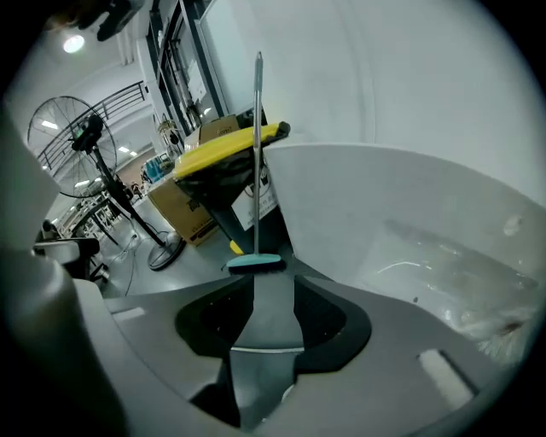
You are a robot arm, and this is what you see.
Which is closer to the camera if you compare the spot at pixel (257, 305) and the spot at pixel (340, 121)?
The spot at pixel (340, 121).

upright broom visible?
Yes.

